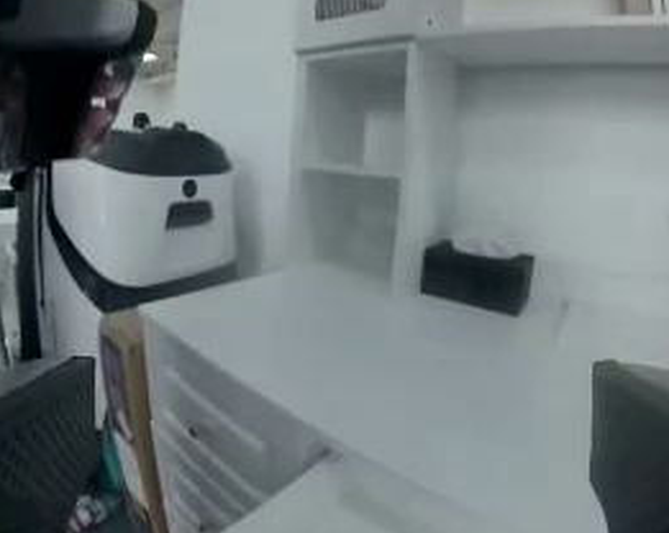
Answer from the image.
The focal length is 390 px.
Depth estimate for the point at 375,221, please. (in millimeters) Leave out the unit.
Answer:
1011
I'd like the distance from the camera to the point at 303,470. (in millimeters) Leave out the unit.
Answer:
449
Where along the depth axis is the point at 365,106, counting from the camera? (in millimeters) Leave out the unit.
Answer:
967
